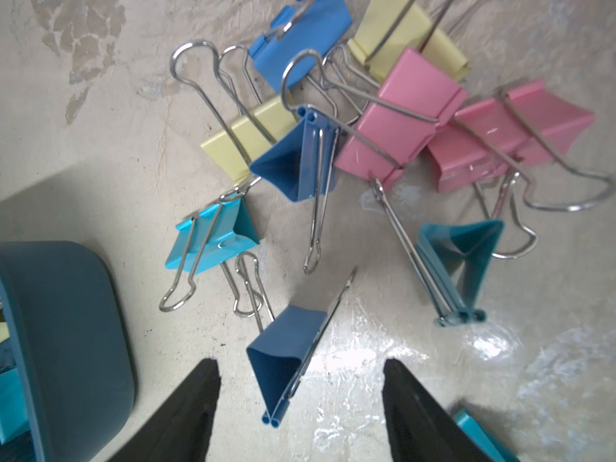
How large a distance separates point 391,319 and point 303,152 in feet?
0.318

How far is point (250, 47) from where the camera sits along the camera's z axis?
0.155m

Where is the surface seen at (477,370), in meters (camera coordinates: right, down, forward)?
(0.084, 0.065, 0.133)

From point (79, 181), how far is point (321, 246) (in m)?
0.200

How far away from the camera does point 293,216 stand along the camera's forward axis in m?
0.154

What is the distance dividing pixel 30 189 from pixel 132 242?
0.121 m

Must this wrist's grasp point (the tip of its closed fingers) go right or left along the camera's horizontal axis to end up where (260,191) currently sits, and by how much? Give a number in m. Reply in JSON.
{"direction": "left", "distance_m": 0.027}

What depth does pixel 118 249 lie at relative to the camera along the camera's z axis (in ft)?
0.631

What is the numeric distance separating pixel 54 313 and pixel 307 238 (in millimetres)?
153

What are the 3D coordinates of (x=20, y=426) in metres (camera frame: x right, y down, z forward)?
(-0.234, 0.148, 0.205)

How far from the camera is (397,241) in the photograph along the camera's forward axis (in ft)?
0.457

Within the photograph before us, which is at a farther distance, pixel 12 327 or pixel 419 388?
pixel 12 327

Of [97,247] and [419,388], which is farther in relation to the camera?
[97,247]

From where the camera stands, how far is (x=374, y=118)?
0.362ft

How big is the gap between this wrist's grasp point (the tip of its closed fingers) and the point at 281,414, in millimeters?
30

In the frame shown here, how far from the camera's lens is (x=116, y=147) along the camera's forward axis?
0.188 m

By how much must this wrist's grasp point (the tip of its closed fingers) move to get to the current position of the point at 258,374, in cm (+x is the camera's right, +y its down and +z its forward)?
(-1.9, 0.7, 1.4)

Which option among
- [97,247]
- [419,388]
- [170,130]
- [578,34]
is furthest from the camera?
[97,247]

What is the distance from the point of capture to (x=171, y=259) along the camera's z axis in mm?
149

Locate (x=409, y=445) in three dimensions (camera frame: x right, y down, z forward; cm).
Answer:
(3.1, 6.1, 8.1)

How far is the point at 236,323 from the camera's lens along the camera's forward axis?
0.553ft

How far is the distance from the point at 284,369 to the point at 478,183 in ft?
0.400

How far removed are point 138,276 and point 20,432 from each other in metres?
0.165

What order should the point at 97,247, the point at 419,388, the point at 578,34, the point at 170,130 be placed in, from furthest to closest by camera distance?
the point at 97,247, the point at 170,130, the point at 578,34, the point at 419,388

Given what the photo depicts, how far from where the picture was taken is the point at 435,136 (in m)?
0.122

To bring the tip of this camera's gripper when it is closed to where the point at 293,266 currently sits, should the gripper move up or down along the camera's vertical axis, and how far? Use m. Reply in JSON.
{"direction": "up", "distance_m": 0.030}

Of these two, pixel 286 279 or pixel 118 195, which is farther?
pixel 118 195
